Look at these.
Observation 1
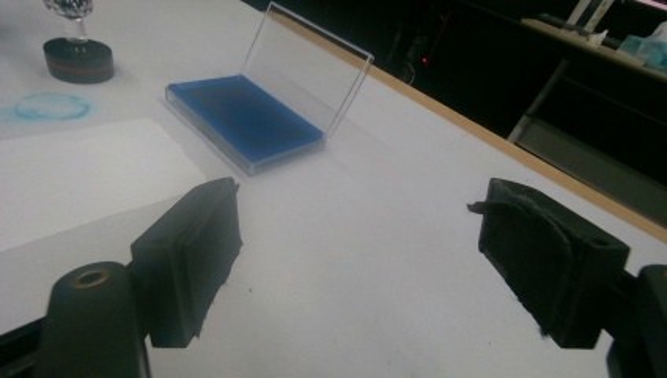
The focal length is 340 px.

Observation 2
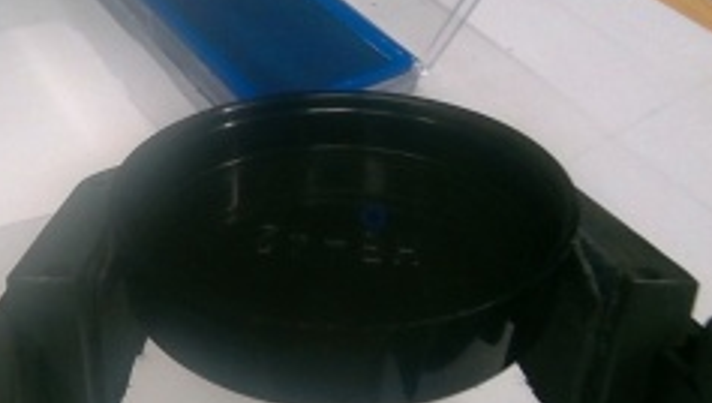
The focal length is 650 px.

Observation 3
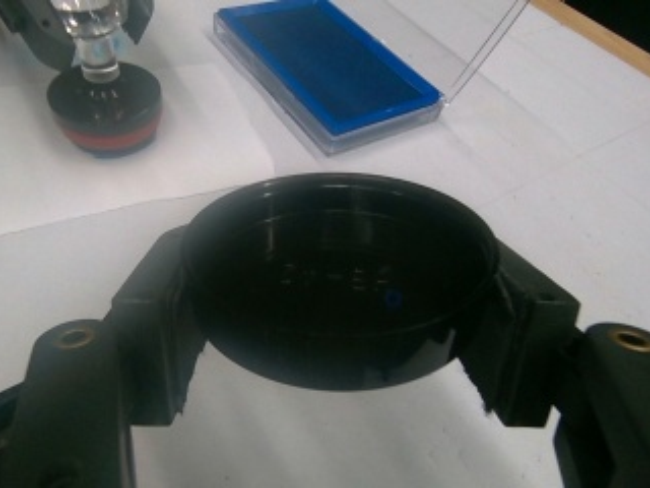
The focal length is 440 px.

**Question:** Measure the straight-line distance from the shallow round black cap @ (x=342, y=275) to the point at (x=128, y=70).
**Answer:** About 0.159 metres.

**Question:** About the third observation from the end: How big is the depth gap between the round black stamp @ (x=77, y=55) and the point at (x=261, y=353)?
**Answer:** About 0.134 metres.

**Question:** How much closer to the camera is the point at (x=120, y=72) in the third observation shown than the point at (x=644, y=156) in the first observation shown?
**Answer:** 1.146 metres.

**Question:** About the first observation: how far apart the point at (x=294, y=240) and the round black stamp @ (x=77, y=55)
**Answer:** About 0.267 metres.

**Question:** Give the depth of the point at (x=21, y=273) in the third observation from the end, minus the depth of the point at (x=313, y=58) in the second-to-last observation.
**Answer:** -0.103 metres.

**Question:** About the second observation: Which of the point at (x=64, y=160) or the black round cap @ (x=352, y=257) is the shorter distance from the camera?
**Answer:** The black round cap @ (x=352, y=257).

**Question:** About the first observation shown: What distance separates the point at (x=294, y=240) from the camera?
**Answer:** About 0.237 metres.

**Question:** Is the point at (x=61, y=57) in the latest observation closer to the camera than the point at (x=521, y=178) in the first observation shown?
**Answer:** Yes.

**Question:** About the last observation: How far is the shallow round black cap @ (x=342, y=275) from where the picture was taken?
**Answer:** About 0.119 metres.

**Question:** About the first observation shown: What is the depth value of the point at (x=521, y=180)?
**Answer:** About 0.391 metres.

